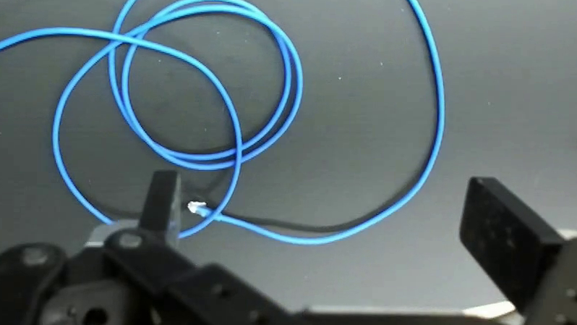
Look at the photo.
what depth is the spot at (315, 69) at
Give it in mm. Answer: ~559mm
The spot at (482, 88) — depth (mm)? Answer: ~609mm
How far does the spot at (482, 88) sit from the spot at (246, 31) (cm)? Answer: ~27.1cm
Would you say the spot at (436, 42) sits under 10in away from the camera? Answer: No
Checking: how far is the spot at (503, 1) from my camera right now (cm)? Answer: ~57.2cm
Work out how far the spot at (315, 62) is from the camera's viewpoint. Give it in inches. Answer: ~21.9in
